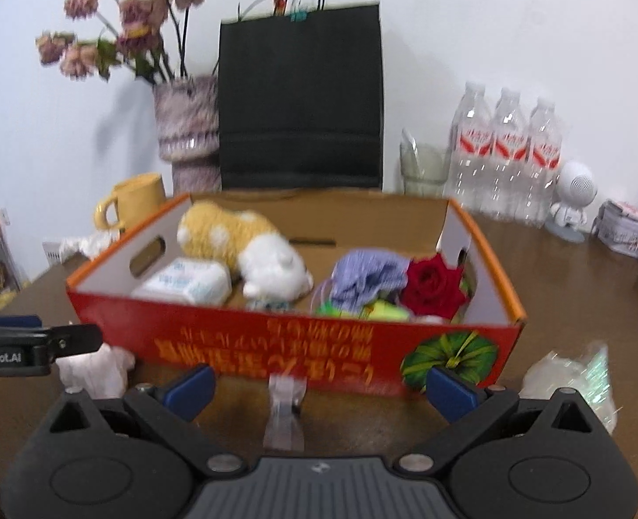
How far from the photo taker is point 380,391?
7.67 inches

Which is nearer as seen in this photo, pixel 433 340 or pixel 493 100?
pixel 433 340

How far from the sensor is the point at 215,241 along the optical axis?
0.28 meters

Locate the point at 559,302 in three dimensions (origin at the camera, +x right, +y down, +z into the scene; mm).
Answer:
(266, 40, 287)

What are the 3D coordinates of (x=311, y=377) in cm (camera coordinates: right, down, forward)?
(-0.5, 7.4, 19.7)

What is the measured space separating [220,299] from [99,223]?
32.4 cm

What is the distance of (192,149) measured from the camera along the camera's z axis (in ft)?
1.65

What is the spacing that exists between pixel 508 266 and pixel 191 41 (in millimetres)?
681

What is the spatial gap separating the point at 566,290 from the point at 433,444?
14.50 inches

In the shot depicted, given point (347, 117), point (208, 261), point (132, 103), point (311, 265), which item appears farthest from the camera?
point (132, 103)

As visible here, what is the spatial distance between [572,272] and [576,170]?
193 millimetres

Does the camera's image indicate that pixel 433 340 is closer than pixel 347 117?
Yes

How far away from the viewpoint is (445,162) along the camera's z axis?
18.90 inches

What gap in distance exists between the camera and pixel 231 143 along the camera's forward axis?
483 millimetres

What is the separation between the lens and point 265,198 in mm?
385

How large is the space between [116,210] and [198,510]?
562mm

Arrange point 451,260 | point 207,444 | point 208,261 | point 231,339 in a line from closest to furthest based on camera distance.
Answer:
point 207,444 → point 231,339 → point 208,261 → point 451,260

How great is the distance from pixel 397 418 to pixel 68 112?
1042 mm

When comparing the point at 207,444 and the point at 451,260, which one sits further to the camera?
the point at 451,260

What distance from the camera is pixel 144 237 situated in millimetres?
309

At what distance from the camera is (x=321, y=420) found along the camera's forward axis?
18.7cm

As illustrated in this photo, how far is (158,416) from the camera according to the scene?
66 mm

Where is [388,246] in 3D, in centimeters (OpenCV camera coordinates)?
(8.3, -1.6, 38.8)
